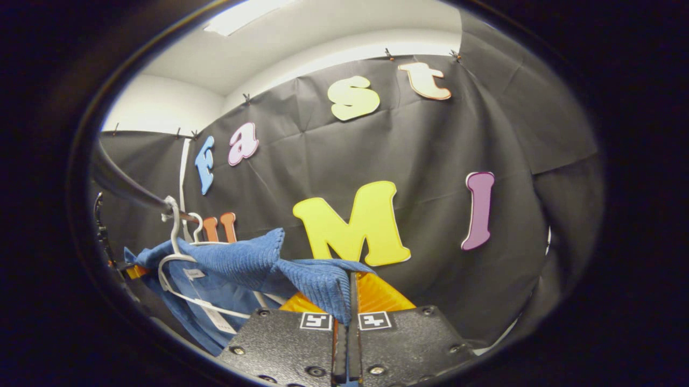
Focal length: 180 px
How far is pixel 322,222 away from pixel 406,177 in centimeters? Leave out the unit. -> 32.3
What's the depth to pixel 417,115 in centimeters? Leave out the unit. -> 51.8
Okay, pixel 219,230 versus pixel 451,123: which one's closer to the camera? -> pixel 451,123
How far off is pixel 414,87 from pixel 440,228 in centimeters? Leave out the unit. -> 62.8
